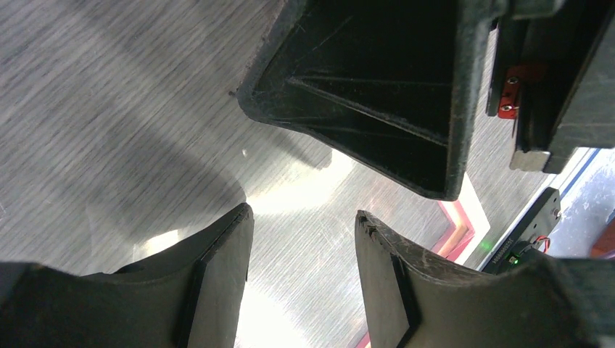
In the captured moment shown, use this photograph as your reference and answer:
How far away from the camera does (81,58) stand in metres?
0.104

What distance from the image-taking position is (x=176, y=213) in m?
0.139

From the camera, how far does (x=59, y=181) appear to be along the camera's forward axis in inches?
4.42

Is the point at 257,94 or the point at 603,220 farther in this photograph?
the point at 603,220

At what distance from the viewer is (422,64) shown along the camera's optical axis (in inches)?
2.66

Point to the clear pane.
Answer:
(320,240)

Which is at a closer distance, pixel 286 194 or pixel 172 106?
pixel 172 106

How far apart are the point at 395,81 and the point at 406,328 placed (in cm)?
5.5

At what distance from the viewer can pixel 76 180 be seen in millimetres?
115

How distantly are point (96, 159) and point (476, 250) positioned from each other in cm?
33.2

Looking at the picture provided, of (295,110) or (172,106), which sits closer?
(295,110)

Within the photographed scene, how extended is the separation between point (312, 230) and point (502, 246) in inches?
10.59

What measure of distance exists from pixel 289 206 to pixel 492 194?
0.723ft

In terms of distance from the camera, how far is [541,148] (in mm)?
74

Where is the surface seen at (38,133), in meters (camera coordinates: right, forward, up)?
(-0.091, 0.104, 0.014)

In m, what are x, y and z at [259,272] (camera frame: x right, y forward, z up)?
(-0.027, 0.177, -0.056)

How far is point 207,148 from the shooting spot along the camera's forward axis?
5.38 inches

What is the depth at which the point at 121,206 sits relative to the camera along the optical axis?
0.126 metres
